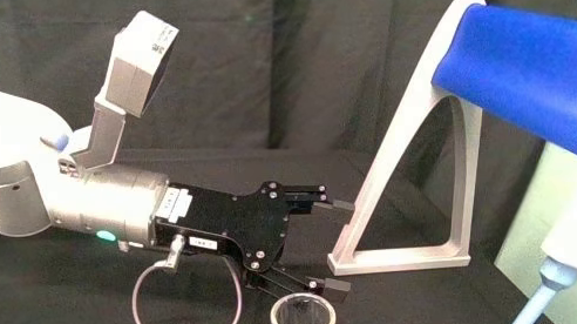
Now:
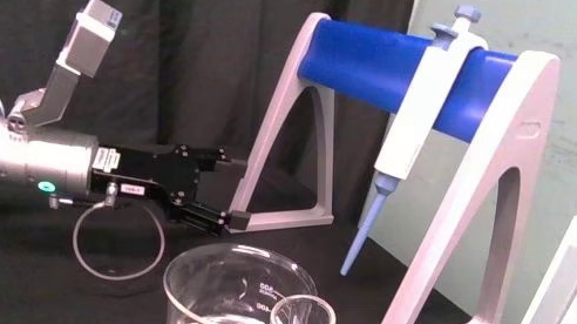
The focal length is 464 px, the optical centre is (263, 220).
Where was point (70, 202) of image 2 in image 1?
[140, 246]
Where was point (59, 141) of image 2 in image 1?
[119, 183]
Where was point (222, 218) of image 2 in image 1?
[311, 290]
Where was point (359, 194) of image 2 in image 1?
[505, 209]
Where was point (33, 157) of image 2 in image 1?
[89, 204]
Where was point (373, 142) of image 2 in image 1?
[533, 146]
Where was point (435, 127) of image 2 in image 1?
out of view
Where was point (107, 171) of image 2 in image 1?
[172, 222]
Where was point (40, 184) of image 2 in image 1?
[99, 233]
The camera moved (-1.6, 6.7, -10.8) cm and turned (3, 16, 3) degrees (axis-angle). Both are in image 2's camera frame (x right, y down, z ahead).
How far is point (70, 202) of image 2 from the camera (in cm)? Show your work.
Match in image 1: (140, 246)
Lens distortion: small
Without the rotation = (140, 246) rotated by (-3, -16, -3) degrees = (-13, 286)
Parallax in y = 286 − 202 = 84 px
Pixels from centre = 286 − 220 = 66 px
Depth = (focal length × move down − pixels from centre × move ahead) ÷ parallax = (464 × 6.7 − 66 × (-10.8)) ÷ 84 = (3108.8 − (-712.8)) ÷ 84 = 3821.6 ÷ 84 = 45.5 cm
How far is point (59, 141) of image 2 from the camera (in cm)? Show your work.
Match in image 1: (119, 183)
Lens distortion: small
Without the rotation = (119, 183) rotated by (-3, -16, -3) degrees = (-42, 216)
Parallax in x = -42 − 59 = -101 px
Pixels from centre = -42 − 263 = -305 px
Depth = (focal length × move right − pixels from centre × move ahead) ÷ parallax = (464 × (-1.6) − (-305) × (-10.8)) ÷ (-101) = (-742.4 − 3294) ÷ (-101) = -4036.4 ÷ (-101) = 40.0 cm
